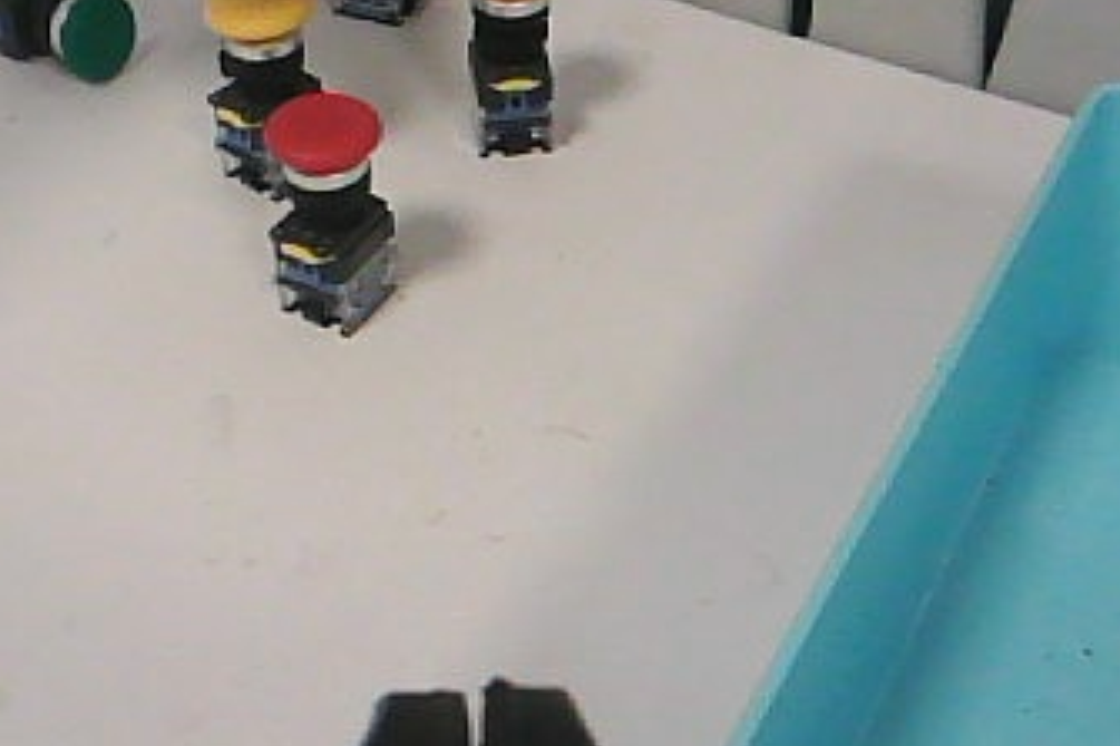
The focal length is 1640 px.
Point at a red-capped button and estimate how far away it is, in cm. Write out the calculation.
Position in the image: (325, 132)
Endpoints: (265, 133), (379, 133)
Apparent size = 379 - 265 = 114 px
Real size: about 3.7 cm
Depth = focal length * real size / apparent size = 1640 * 3.7 / 114 = 53.2 cm
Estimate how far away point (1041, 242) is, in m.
0.47
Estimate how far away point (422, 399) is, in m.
0.56
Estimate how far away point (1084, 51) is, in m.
0.65
